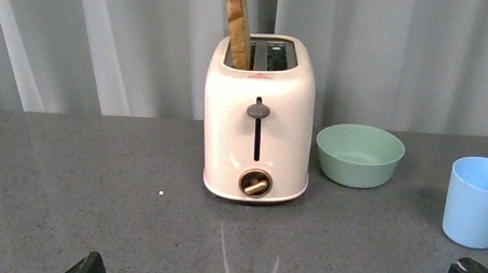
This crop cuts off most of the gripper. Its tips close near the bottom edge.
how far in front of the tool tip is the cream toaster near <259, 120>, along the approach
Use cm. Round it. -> roughly 36cm
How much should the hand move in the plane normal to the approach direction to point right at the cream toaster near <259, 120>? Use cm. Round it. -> right by 2cm, down by 11cm
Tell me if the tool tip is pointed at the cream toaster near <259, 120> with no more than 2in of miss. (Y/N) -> N
